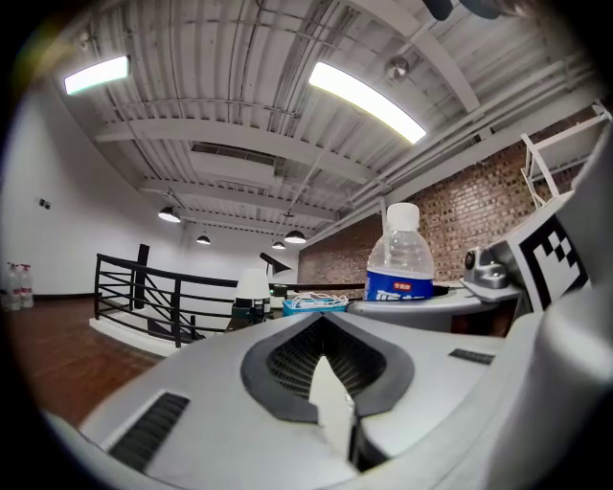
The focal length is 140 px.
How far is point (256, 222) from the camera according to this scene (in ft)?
14.788

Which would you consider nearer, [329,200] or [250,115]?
[250,115]

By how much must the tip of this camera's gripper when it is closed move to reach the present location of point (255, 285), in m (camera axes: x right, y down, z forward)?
(-0.334, 0.190, 0.644)

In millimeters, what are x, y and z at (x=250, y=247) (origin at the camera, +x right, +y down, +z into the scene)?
(-2205, 184, 4779)

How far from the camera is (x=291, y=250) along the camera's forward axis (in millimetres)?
5226

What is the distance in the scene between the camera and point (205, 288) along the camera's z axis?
152.20 inches

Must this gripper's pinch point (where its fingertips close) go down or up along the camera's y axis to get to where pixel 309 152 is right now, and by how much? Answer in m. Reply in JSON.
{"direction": "up", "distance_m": 1.310}

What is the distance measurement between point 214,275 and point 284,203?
342.4 centimetres

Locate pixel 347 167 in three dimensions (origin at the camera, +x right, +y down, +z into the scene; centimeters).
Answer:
(50.8, -113.5, 203.6)

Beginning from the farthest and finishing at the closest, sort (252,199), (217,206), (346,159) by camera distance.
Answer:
(217,206) > (252,199) > (346,159)

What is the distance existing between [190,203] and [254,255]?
2.603 m

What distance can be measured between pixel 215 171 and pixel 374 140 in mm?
2428

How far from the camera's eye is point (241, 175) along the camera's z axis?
2059 mm

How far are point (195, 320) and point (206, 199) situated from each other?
3.595 metres

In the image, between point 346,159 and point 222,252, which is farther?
point 222,252

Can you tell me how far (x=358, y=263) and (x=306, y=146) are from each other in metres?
2.332

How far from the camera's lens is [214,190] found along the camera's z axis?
9.075ft

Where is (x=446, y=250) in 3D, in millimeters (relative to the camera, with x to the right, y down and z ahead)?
(1637, 101, 1409)

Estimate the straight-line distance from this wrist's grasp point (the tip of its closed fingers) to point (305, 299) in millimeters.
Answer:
950

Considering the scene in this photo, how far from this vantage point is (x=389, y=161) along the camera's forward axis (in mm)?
2007

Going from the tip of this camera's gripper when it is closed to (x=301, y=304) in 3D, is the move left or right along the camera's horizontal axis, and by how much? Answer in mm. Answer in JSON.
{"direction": "left", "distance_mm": 92}

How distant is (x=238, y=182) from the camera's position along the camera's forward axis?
2.343m

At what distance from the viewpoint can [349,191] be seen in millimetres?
2766

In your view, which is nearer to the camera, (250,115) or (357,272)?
(250,115)

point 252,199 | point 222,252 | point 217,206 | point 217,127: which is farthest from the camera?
point 222,252

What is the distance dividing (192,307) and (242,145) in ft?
15.558

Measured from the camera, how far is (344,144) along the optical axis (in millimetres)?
1820
